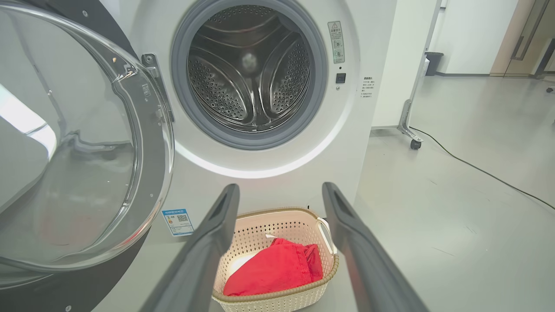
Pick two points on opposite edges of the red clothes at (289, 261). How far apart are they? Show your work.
Physical span: about 19.4 cm
Edge pixels: (234, 272), (320, 256)
Span in the image = sqrt((320 - 234)^2 + (272 - 256)^2) = 87 px
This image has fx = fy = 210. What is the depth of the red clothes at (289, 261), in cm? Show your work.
Distance from the camera = focal length * physical span / span in the image = 210 * 19.4 / 87 = 46.8 cm
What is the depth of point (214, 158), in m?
0.513
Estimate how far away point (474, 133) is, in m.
1.244
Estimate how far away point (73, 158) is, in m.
0.232
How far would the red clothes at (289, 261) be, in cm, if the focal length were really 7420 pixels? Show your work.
Distance from the camera = focal length * physical span / span in the image = 7420 * 19.4 / 87 = 1654.6 cm
